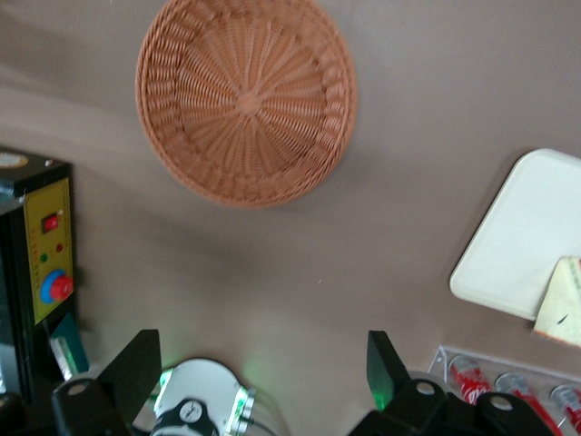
Prompt: How much distance separates the camera from the red button at (62, 288)? I need it in inches.
Response: 23.2 inches or so.

Prompt: What's the distance to point (277, 303) from the camera position? I need it in inches.
Response: Somewhere near 25.6 inches.

Prompt: As seen in the photo, which lies farther from the camera: point (349, 412) or point (60, 328)?
Response: Point (349, 412) is further.

Prompt: What distance is point (418, 326) from the camera at? I need it in inches.
Response: It's about 25.4 inches away.

Prompt: Tell me the distance from the camera to point (363, 294). I need it in inches.
Response: Roughly 24.7 inches from the viewpoint.

Prompt: Point (186, 408) — depth? I need it in inches.
Response: Close to 24.2 inches.

Prompt: I want to know how far point (37, 273) is from the camera. I need it in inches.
Response: 21.4 inches from the camera.

Prompt: What distance is there between point (418, 326) and point (186, 408)? I need it in inches.
Response: Approximately 17.3 inches.

